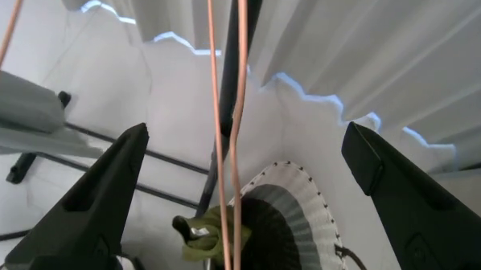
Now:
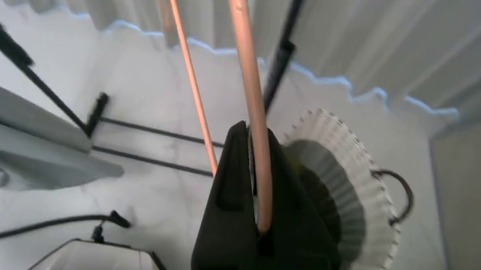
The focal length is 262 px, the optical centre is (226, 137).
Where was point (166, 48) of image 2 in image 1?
[142, 42]
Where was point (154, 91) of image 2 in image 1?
[121, 92]
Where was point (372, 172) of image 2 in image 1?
[335, 247]
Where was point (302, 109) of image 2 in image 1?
[284, 130]
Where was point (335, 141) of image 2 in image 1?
[304, 196]
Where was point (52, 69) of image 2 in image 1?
[8, 55]
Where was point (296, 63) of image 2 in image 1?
[285, 75]
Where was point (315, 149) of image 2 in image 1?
[283, 193]
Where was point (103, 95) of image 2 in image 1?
[64, 94]
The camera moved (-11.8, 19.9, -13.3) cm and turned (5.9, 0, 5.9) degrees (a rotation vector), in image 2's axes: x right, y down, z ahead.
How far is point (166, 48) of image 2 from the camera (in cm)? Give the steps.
In image 1: (142, 42)
Lens distortion: small
With the camera's turn undone = (142, 42) rotated by (-5.9, 0, -5.9) degrees = (137, 80)
Disparity in y = 80 − 48 = 32 px
Pixels from centre = 80 − 137 = -57 px
Depth = (focal length × move down − pixels from centre × move ahead) / disparity = (262 × 19.9 − (-57) × (-13.3)) / 32 = (5213.8 − 758.1) / 32 = 4455.7 / 32 = 139.2 cm
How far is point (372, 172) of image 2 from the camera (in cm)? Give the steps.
In image 1: (335, 247)
Lens distortion: small
With the camera's turn undone = (335, 247) rotated by (-5.9, 0, -5.9) degrees = (353, 268)
Disparity in y = 268 − 172 = 96 px
Pixels from centre = 268 − 137 = 131 px
Depth = (focal length × move down − pixels from centre × move ahead) / disparity = (262 × 19.9 − 131 × (-13.3)) / 96 = (5213.8 − (-1742.3)) / 96 = 6956.1 / 96 = 72.5 cm
